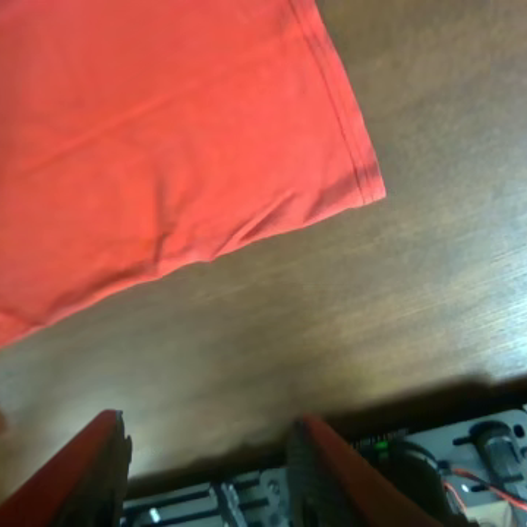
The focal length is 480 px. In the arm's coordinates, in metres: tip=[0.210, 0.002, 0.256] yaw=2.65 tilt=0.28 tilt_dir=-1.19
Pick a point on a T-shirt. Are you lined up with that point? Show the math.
T-shirt: pixel (12, 152)
Spot straight below the gripper: (286, 223)
Offset right in the image ≈ -0.223 m
Offset up in the image ≈ 0.048 m
Image right, in the arm's axes = (cos(yaw), sin(yaw)) = (cos(2.65), sin(2.65)) = (-0.882, 0.472)
Image up, in the arm's axes = (-sin(yaw), cos(yaw)) = (-0.472, -0.882)
Move = offset right × image right + offset up × image up = -0.223 × (-0.882, 0.472) + 0.048 × (-0.472, -0.882) = (0.174, -0.148) m
New position = tip + move = (0.210, 0.002) + (0.174, -0.148) = (0.384, -0.146) m
Length of the move = √(0.174² + (-0.148)²) = 0.228 m
Lined up (within 0.02 m)? 0.228 ≥ 0.02, so no
